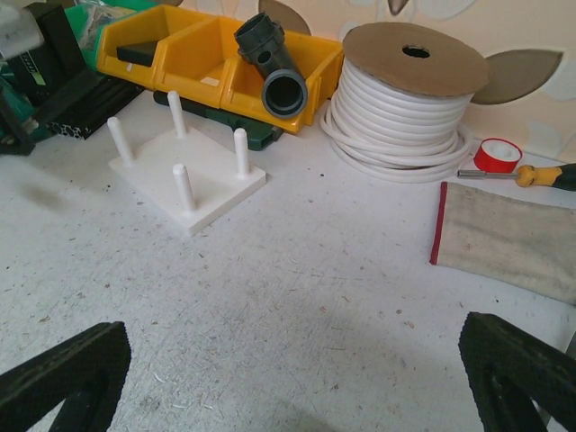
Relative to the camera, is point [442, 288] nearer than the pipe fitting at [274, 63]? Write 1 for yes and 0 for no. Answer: 1
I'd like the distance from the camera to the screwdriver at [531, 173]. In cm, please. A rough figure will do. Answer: 41 cm.
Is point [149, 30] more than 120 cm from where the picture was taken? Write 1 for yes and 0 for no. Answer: 0
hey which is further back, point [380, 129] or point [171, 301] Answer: Point [380, 129].
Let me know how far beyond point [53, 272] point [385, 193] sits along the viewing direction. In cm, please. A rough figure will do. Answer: 8 cm.
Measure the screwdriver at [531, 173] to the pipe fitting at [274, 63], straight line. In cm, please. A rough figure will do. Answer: 34 cm.
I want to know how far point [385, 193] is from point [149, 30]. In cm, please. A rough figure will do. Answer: 49 cm.
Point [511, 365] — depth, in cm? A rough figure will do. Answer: 7 cm.
